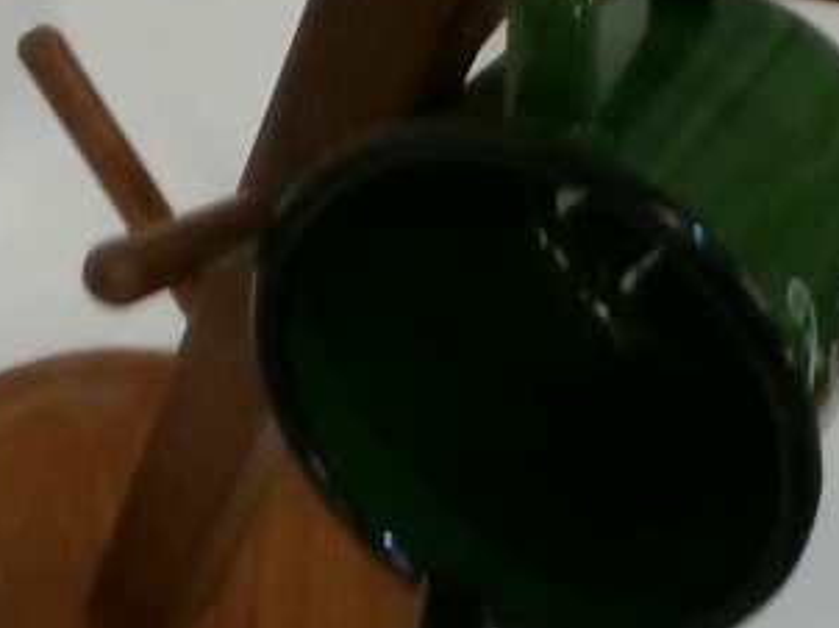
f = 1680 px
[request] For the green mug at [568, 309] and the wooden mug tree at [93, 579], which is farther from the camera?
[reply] wooden mug tree
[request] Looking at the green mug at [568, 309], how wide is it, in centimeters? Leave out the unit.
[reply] 6.8
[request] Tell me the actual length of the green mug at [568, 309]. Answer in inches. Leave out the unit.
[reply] 4.3
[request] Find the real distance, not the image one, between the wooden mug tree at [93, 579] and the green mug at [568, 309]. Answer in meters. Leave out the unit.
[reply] 0.178
